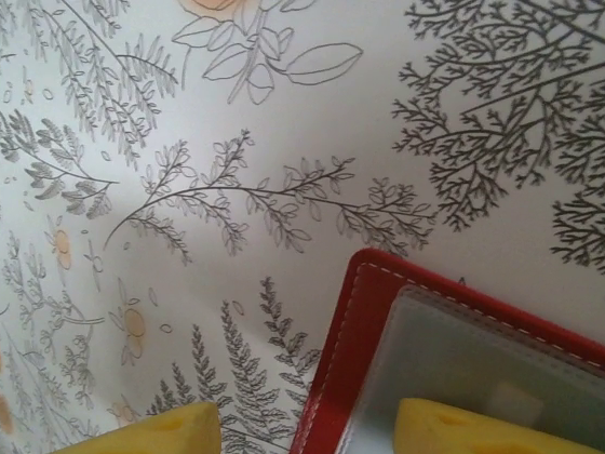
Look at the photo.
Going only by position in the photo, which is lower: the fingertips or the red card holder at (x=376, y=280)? The fingertips.
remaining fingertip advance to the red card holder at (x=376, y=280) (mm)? 16 mm.
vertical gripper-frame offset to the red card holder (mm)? 26 mm up.
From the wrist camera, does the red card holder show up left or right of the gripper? Right.
